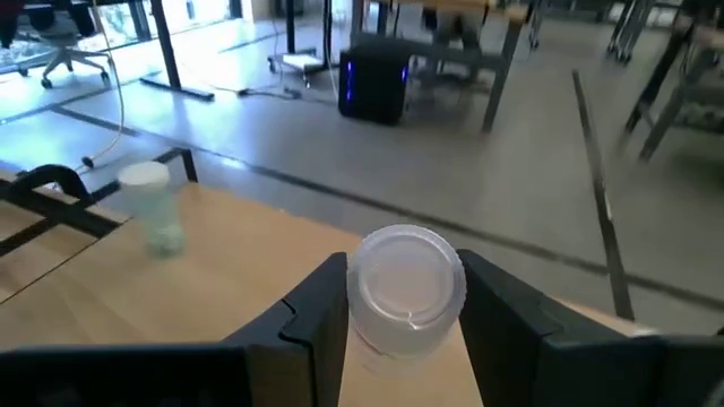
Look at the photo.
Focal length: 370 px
What depth does the camera see the spot at [507, 352] at? 0.07 meters
What's the distance to the spot at [182, 145] from the camera position? 2.34 meters
How far do you reckon the spot at [663, 191] is from the spot at [240, 52]? 3.93 meters
Estimate the distance from the camera to the spot at [663, 191]. 2.33 meters
How far off is the spot at [600, 279] from whoever took this picture? 1.66 meters
Is the spot at [212, 121] or is the spot at [630, 292] the farther one from the camera? the spot at [212, 121]
Please compute the straight-line distance between the spot at [182, 145] and the spot at [600, 279]. 2.46 meters
Along the viewing direction, how far away is the spot at [240, 52]? 3.89 meters
